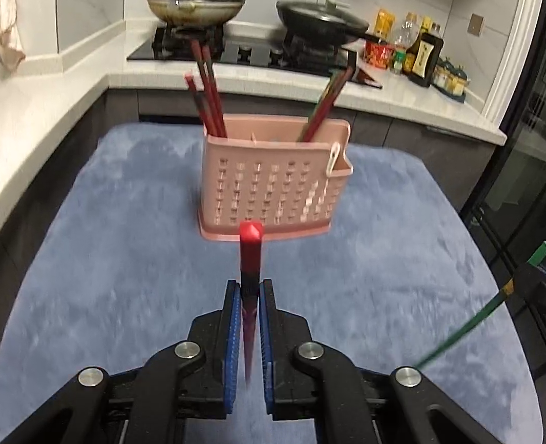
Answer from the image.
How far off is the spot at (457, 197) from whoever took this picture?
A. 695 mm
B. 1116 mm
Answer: B.
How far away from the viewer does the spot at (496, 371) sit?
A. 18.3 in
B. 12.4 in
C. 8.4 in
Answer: B.
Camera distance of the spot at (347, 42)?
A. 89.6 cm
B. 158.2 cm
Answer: A.
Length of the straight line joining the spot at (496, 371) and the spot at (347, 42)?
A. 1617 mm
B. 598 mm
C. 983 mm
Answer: C.
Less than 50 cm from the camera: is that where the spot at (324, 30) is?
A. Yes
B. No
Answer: B.
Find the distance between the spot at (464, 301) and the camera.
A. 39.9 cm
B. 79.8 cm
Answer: A.
